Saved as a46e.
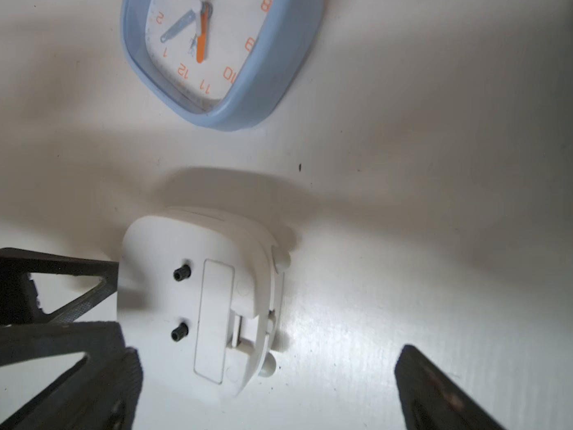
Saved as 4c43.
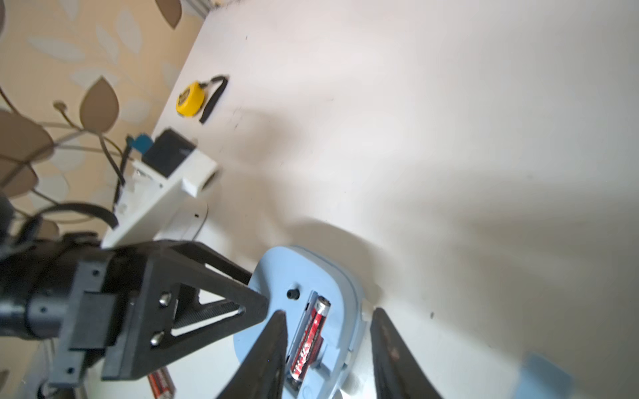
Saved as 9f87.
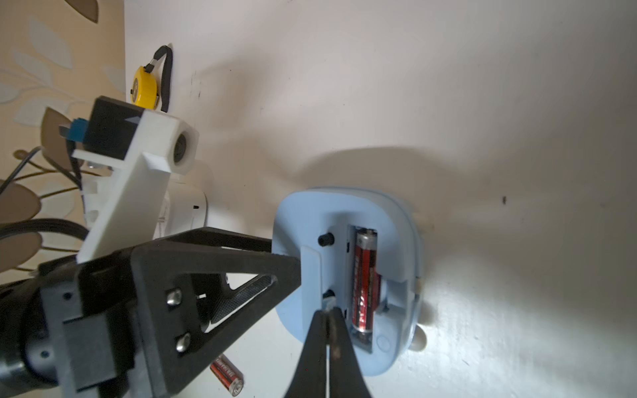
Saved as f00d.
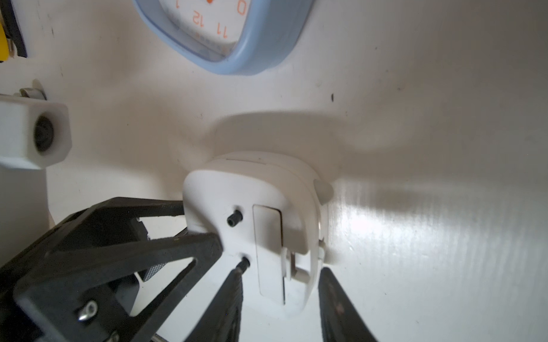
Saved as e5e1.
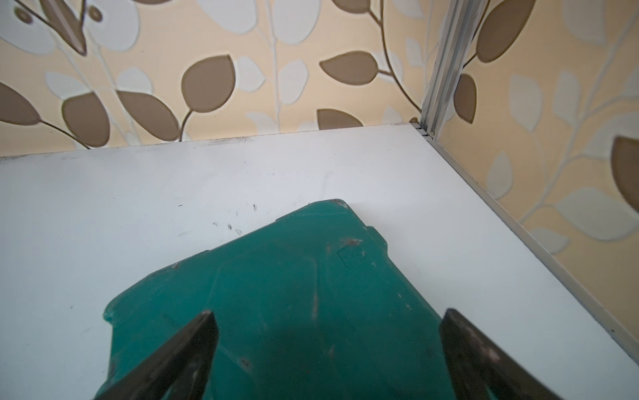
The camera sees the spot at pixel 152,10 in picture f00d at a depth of 10.4 centimetres.
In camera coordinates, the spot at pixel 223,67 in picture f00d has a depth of 9.0 centimetres.
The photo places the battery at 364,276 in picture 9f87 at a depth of 11.5 centimetres.
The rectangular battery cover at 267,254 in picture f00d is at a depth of 11.0 centimetres.
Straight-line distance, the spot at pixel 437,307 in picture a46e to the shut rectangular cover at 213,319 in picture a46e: 11.0 centimetres.
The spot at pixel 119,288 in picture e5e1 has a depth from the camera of 21.6 centimetres.
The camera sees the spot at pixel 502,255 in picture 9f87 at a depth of 10.9 centimetres.
